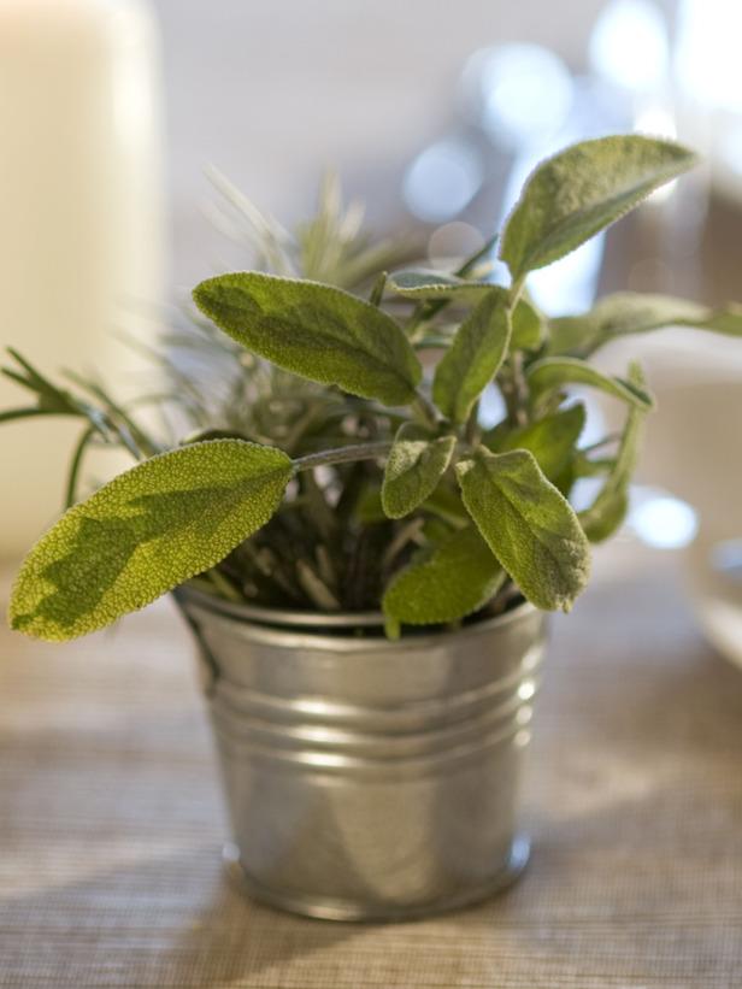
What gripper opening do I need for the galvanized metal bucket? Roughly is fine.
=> Roughly 9 cm
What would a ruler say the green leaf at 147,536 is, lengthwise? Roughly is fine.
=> Roughly 6 cm
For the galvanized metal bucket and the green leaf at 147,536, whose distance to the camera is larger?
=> The galvanized metal bucket
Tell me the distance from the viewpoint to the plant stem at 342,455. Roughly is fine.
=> Roughly 44 cm
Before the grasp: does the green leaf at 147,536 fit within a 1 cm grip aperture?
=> No
